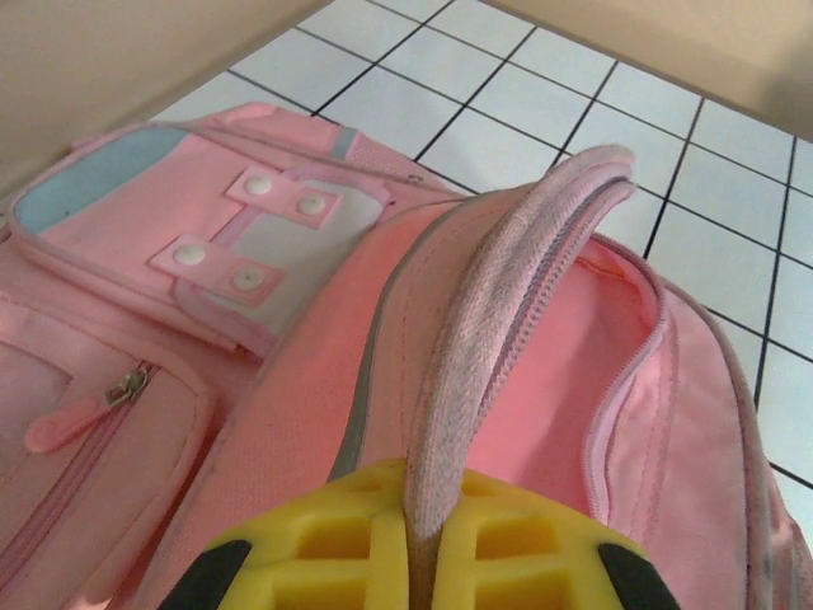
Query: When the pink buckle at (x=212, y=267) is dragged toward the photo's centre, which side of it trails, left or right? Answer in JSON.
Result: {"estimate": "left"}
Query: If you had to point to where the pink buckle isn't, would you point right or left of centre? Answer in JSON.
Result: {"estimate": "right"}
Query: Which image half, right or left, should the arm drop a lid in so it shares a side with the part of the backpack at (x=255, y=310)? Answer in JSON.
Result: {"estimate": "left"}
